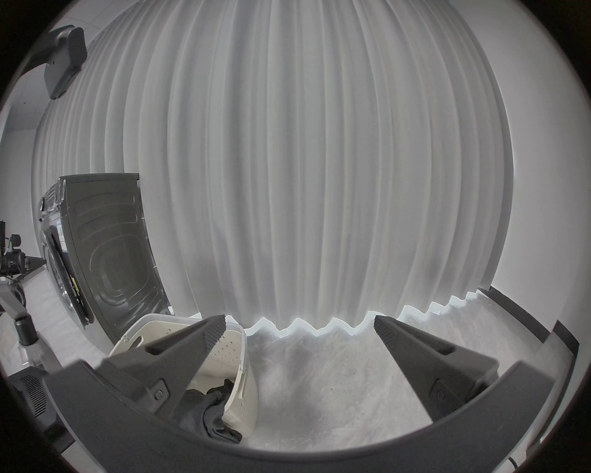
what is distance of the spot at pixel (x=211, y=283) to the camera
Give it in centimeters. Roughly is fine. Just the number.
74
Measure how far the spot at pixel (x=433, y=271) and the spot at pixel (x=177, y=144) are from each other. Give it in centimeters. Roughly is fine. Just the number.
137
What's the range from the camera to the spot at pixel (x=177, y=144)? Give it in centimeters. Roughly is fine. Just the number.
51
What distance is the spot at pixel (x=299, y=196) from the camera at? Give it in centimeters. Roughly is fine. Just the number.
63
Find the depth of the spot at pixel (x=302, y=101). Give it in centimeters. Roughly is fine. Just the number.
51
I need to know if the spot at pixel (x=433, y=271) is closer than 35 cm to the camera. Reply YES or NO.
NO
